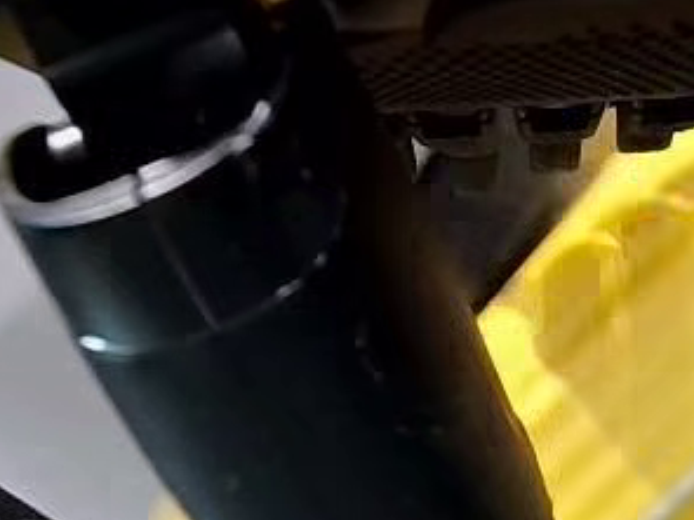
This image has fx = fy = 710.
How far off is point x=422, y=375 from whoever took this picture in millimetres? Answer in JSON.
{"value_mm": 61}
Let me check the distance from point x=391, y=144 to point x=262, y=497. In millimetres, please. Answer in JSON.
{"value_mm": 32}
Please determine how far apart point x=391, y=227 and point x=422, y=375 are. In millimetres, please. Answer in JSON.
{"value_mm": 13}
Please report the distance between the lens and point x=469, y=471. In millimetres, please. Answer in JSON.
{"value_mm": 63}
